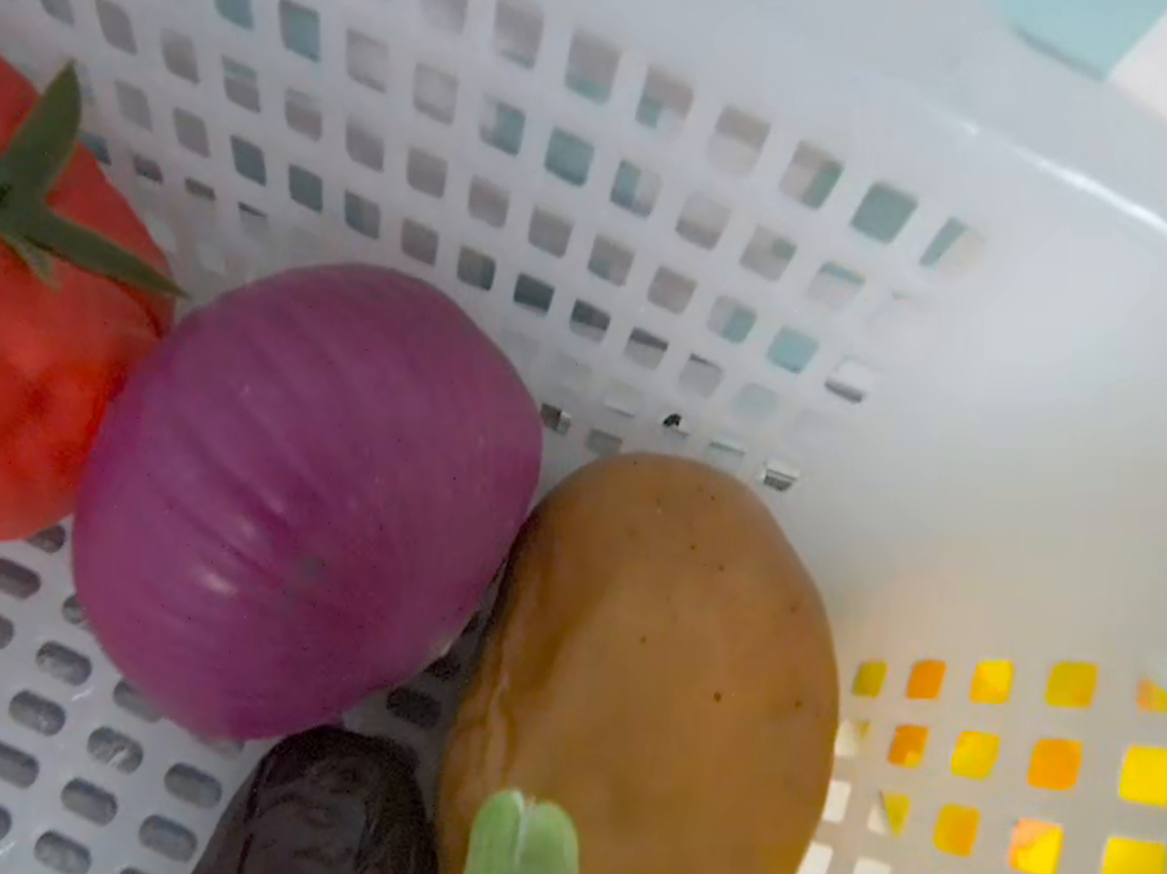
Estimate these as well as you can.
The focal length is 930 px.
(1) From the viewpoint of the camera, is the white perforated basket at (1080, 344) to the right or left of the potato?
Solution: right
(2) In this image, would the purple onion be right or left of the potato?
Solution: left
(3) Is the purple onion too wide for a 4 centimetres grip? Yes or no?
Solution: yes
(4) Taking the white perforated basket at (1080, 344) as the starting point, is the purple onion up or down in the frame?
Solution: down
